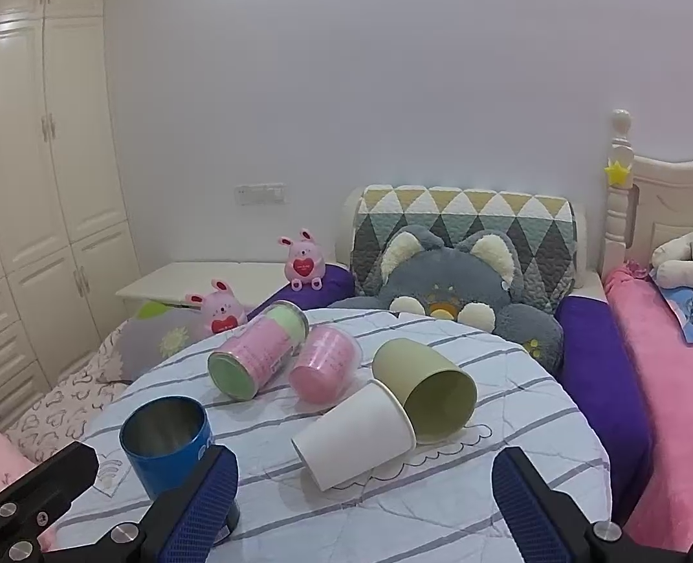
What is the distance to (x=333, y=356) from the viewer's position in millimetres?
406

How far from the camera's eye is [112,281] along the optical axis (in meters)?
1.895

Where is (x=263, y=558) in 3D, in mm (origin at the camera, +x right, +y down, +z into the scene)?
(-64, 197, 234)

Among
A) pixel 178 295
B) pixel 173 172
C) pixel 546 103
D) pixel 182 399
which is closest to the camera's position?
pixel 182 399

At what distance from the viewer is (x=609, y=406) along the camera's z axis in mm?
532

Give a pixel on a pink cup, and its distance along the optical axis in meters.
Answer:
(323, 364), 0.397 meters

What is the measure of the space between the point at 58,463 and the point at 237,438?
0.922 feet

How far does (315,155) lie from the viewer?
1.398m

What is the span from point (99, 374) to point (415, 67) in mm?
1537

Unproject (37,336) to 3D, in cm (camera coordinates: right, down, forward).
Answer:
(-147.0, 18.3, 147.1)

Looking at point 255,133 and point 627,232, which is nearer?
point 627,232

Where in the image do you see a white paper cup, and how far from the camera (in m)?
(354, 446), 0.284 m

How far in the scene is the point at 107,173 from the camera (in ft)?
5.909

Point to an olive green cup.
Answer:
[426, 388]

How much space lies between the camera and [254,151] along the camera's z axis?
149.4 cm

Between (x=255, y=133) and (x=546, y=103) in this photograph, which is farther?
(x=255, y=133)

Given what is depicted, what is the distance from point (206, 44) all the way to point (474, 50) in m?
1.056

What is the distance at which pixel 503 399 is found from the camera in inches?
14.96

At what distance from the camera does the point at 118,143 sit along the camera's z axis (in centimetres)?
178.4

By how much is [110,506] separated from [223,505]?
29.2 cm

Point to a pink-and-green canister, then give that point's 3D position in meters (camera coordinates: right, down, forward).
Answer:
[258,356], at (-0.096, 0.080, 0.422)
